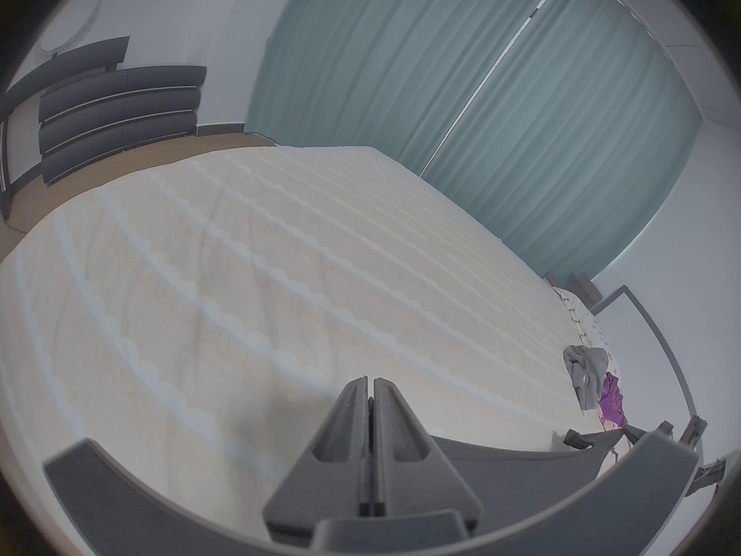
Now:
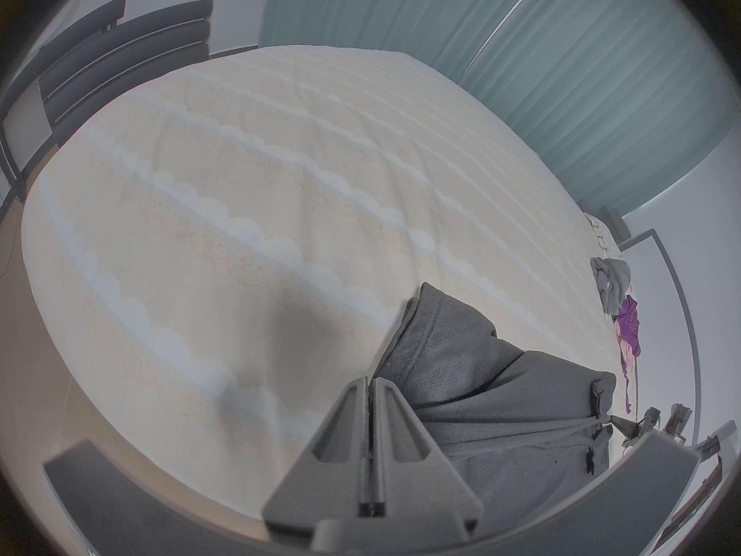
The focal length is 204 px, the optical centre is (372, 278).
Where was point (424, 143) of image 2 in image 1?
[347, 307]
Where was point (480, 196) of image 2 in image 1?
[414, 371]
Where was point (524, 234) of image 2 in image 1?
[473, 395]
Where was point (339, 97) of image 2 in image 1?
[250, 248]
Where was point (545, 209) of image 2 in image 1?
[509, 324]
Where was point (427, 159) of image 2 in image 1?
[342, 340]
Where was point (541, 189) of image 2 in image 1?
[505, 293]
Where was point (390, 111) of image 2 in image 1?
[313, 259]
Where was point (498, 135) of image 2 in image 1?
[458, 236]
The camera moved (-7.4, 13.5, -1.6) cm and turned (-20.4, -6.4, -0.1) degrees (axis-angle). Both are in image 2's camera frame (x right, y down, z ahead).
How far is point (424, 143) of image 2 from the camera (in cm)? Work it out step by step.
Match in image 1: (347, 307)
Lens distortion: too large to triangulate
Depth ≈ 24.2 cm
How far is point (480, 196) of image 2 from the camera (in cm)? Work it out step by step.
Match in image 1: (414, 371)
Lens distortion: too large to triangulate
Depth ≈ 24.5 cm
